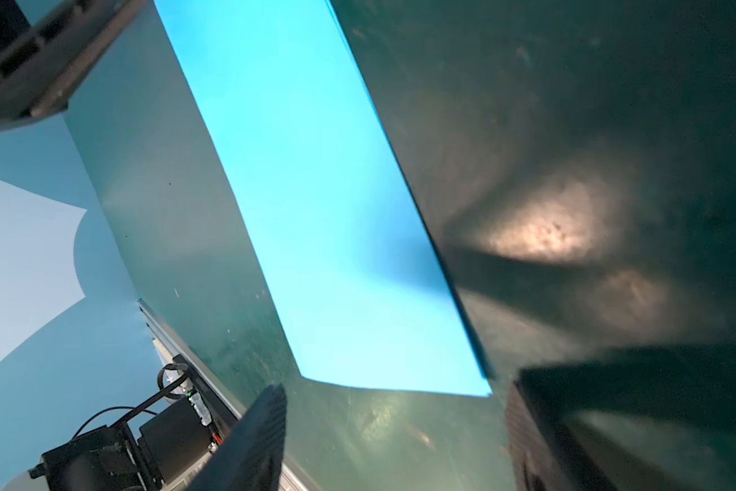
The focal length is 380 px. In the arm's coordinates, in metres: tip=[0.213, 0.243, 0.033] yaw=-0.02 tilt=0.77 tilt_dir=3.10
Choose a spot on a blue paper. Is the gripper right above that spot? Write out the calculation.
Blue paper: at (337, 233)
Where the gripper would land: (444, 348)
Error right in the picture ≈ -0.045 m
Error up in the picture ≈ 0.017 m
Picture right, in the arm's axes = (cos(yaw), sin(yaw)) = (cos(-0.02), sin(-0.02)) = (1.000, -0.020)
Picture up, in the arm's axes = (-sin(yaw), cos(yaw)) = (0.020, 1.000)
Move = error right * picture right + error up * picture up = -0.045 * (1.000, -0.020) + 0.017 * (0.020, 1.000) = (-0.045, 0.018) m
Target = tip + move = (0.213, 0.243) + (-0.045, 0.018) = (0.168, 0.261) m
Distance to move = sqrt((-0.045)^2 + 0.018^2) = 0.048 m
Lined up (within 0.02 m)? 0.048 >= 0.02, so no
